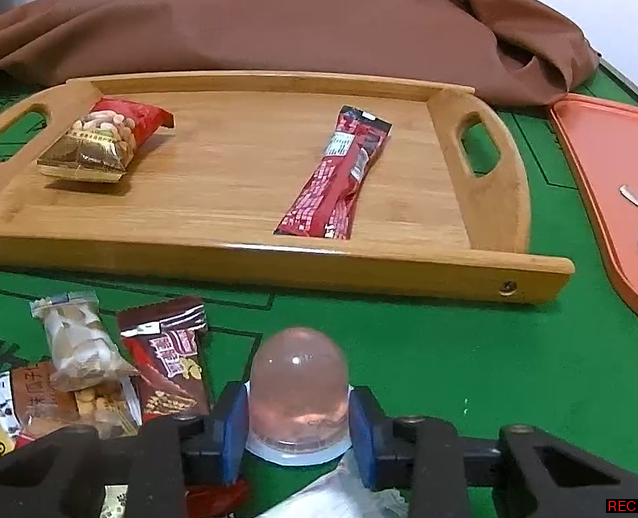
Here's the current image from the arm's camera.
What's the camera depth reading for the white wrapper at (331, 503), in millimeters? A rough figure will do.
132 mm
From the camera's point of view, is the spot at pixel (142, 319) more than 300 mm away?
no
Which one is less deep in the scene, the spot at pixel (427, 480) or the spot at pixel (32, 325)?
the spot at pixel (427, 480)
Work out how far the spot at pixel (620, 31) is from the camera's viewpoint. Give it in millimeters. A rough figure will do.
786 mm
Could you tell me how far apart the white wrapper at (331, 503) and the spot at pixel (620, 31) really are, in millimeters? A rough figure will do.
1043 mm
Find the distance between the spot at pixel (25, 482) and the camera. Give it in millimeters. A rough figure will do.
70 mm
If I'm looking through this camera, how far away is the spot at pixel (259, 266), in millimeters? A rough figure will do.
217 mm
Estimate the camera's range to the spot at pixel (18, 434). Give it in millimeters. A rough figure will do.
141 mm
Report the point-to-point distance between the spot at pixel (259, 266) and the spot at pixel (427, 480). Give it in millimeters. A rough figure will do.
155 mm
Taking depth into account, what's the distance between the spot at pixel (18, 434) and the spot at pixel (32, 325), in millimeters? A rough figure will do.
76 mm
